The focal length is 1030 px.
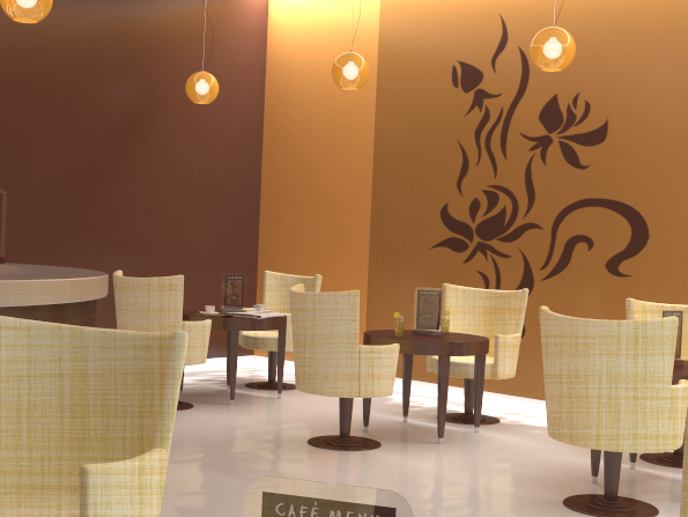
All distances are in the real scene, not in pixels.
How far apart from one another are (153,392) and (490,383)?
580 cm

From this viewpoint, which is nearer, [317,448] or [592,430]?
[592,430]

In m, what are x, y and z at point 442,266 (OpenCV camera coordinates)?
(0.86, 0.07, 8.99)

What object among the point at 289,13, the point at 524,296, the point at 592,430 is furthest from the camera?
the point at 289,13

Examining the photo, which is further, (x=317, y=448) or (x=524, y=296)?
(x=524, y=296)

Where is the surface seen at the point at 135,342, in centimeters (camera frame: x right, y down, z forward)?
(-66, 27, 325)

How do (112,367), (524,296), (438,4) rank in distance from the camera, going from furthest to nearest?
(438,4) → (524,296) → (112,367)

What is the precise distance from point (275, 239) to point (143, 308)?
3.13m

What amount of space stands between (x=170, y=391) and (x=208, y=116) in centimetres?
729

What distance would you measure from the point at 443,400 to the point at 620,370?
201cm

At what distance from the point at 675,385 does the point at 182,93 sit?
20.1 ft

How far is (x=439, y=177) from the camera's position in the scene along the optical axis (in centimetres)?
903

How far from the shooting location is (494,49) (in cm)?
866

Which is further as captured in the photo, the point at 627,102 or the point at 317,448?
the point at 627,102

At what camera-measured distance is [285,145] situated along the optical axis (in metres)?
10.4

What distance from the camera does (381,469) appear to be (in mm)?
5931

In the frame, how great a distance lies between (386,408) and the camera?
8.13 m

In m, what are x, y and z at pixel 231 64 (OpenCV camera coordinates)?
(-1.12, -1.93, 10.22)

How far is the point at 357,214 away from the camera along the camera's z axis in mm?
9670

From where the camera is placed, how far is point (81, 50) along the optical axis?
8.82 meters

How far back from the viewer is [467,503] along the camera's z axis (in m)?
5.21

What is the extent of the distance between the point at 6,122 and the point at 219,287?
2.85m

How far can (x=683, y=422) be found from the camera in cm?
510
